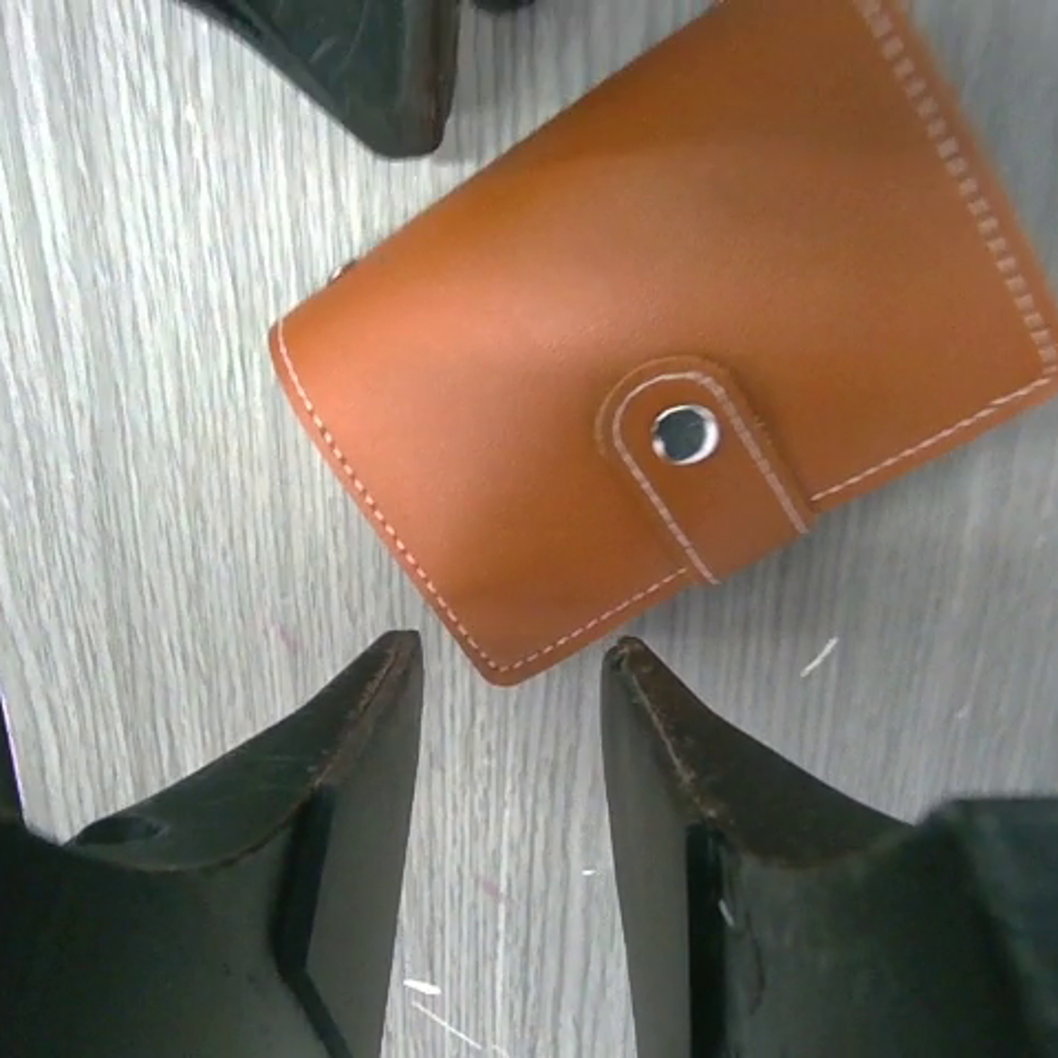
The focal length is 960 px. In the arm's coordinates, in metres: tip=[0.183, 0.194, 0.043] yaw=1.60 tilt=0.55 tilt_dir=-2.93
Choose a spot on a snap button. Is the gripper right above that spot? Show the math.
Snap button: pixel (688, 424)
Going straight down, the gripper lands at: (512, 628)
Offset right in the image ≈ 0.026 m
Offset up in the image ≈ 0.036 m
Image right, in the arm's axes = (cos(yaw), sin(yaw)) = (cos(1.60), sin(1.60)) = (-0.029, 1.000)
Image up, in the arm's axes = (-sin(yaw), cos(yaw)) = (-1.000, -0.029)
Move = offset right · image right + offset up · image up = 0.026 · (-0.029, 1.000) + 0.036 · (-1.000, -0.029) = (-0.037, 0.025) m
New position = tip + move = (0.183, 0.194) + (-0.037, 0.025) = (0.146, 0.219) m
Distance to move = √((-0.037)² + 0.025²) = 0.045 m
Lined up (within 0.02 m)? 0.045 ≥ 0.02, so no
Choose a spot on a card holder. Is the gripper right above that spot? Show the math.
Card holder: pixel (713, 309)
Going straight down, the gripper lands at: (512, 628)
Offset right in the image ≈ 0.029 m
Offset up in the image ≈ 0.052 m
Image right, in the arm's axes = (cos(yaw), sin(yaw)) = (cos(1.60), sin(1.60)) = (-0.029, 1.000)
Image up, in the arm's axes = (-sin(yaw), cos(yaw)) = (-1.000, -0.029)
Move = offset right · image right + offset up · image up = 0.029 · (-0.029, 1.000) + 0.052 · (-1.000, -0.029) = (-0.053, 0.027) m
New position = tip + move = (0.183, 0.194) + (-0.053, 0.027) = (0.130, 0.221) m
Distance to move = √((-0.053)² + 0.027²) = 0.059 m
Lined up (within 0.02 m)? 0.059 ≥ 0.02, so no
